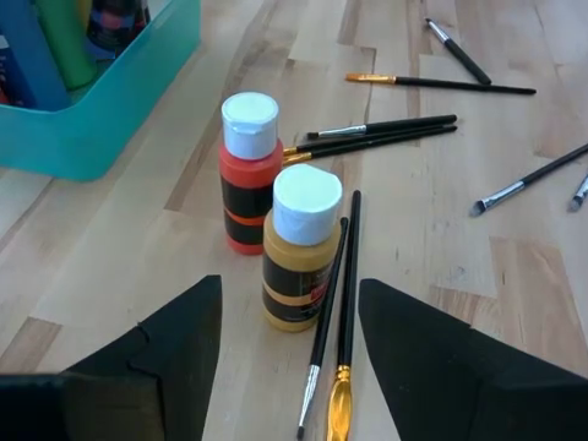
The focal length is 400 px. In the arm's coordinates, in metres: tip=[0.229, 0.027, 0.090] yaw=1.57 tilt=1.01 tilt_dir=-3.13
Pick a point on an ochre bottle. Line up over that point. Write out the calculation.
Ochre bottle: at (303, 226)
Going straight down, the gripper lands at: (280, 403)
Error right in the picture ≈ 0.008 m
Error up in the picture ≈ 0.045 m
Picture right, in the arm's axes = (cos(yaw), sin(yaw)) = (cos(1.57), sin(1.57)) = (0.001, 1.000)
Picture up, in the arm's axes = (-sin(yaw), cos(yaw)) = (-1.000, 0.001)
Move = error right × picture right + error up × picture up = 0.008 × (0.001, 1.000) + 0.045 × (-1.000, 0.001) = (-0.045, 0.008) m
Target = tip + move = (0.229, 0.027) + (-0.045, 0.008) = (0.184, 0.035) m
Length of the move = √((-0.045)² + 0.008²) = 0.046 m
Lined up to begin with (within 0.02 m)? 0.046 ≥ 0.02, so no
